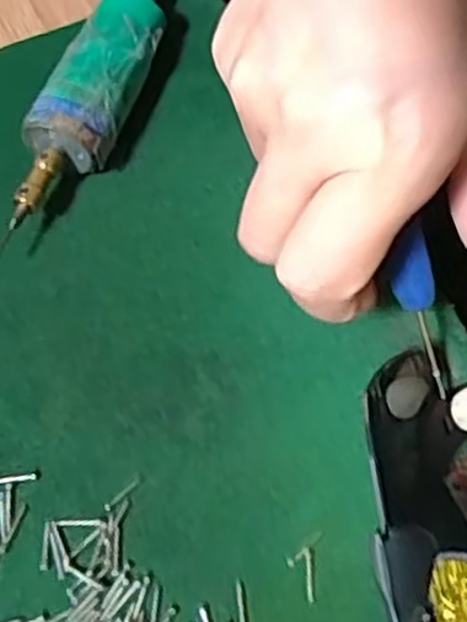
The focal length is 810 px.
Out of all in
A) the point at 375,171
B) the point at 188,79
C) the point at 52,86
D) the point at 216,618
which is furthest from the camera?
the point at 188,79

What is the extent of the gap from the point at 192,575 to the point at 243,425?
0.04 meters

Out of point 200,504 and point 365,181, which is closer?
point 365,181

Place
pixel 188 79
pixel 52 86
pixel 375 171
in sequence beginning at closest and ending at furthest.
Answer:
pixel 375 171, pixel 52 86, pixel 188 79

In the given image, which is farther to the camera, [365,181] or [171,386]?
[171,386]

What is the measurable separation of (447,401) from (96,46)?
15.7 centimetres

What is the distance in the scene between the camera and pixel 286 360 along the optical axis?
0.25 metres

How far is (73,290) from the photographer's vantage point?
0.26 meters

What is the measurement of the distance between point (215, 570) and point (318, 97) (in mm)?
129

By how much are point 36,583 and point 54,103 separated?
5.35 inches

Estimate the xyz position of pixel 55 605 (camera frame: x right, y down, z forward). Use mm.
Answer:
(-45, 73, 226)

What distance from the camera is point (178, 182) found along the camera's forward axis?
0.897 ft

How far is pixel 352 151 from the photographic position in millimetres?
178

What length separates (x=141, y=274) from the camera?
261 mm

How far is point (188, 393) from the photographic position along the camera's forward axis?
0.814 feet

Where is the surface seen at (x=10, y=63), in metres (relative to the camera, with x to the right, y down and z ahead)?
(-0.084, -0.092, 0.292)

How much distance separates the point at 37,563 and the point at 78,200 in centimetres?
10.8

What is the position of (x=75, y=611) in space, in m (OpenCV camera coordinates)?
(-0.040, 0.074, 0.225)

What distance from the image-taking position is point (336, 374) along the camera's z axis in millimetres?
249

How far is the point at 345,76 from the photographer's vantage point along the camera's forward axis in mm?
174

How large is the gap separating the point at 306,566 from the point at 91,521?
58 millimetres

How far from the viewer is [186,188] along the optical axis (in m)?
0.27

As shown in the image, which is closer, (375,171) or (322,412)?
(375,171)
